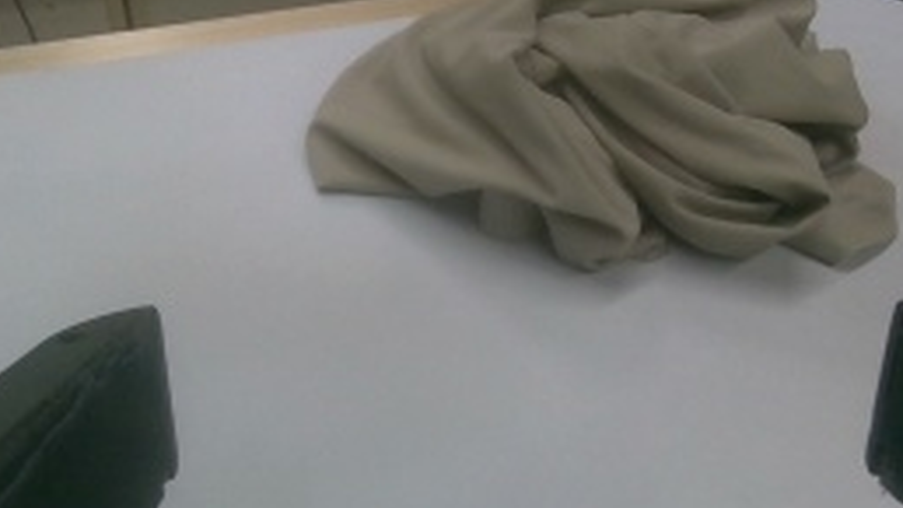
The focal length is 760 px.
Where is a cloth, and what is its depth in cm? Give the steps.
Pixel: (614, 113)
Opposite edges: (316, 115), (866, 115)
Apparent size = 866 - 316 = 550 px
True size ≈ 22.4 cm
Depth = focal length * true size / apparent size = 760 * 22.4 / 550 = 31.0 cm
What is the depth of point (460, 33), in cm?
30.7
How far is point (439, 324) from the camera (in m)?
0.251
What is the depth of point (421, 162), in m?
0.292
